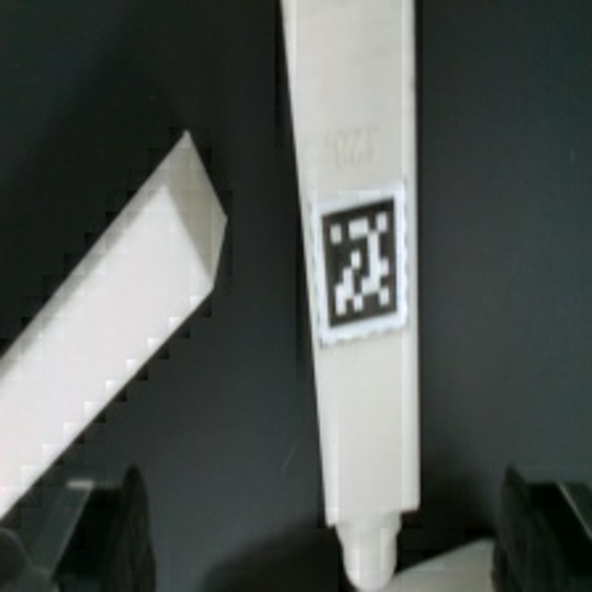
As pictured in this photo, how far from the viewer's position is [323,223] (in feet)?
0.361

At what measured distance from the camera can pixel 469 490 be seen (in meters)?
0.173

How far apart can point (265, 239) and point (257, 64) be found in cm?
3.3

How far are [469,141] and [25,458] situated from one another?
0.149 m

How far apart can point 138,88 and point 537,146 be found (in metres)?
0.128

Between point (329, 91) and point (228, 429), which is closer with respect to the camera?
point (329, 91)

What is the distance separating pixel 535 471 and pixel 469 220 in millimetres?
73

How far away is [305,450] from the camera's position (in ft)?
0.547

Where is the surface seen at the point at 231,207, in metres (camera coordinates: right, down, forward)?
(-0.023, -0.016, 0.140)

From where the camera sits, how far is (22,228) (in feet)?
0.462

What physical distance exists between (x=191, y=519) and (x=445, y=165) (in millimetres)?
126

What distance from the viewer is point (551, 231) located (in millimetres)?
145

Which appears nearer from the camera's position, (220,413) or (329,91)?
(329,91)

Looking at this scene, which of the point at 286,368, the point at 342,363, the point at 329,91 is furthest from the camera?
the point at 286,368

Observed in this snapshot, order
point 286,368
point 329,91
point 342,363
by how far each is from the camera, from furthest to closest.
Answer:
point 286,368 > point 342,363 > point 329,91

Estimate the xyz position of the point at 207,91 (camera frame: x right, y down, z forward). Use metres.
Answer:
(-0.029, -0.035, 0.131)

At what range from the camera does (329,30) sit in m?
0.097

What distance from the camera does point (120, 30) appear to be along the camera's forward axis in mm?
126

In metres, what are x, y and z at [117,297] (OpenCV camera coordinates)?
(-0.050, 0.001, 0.114)

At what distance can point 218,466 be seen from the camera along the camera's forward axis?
0.551ft

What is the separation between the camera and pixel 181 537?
0.580 feet

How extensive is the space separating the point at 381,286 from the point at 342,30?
0.132 feet
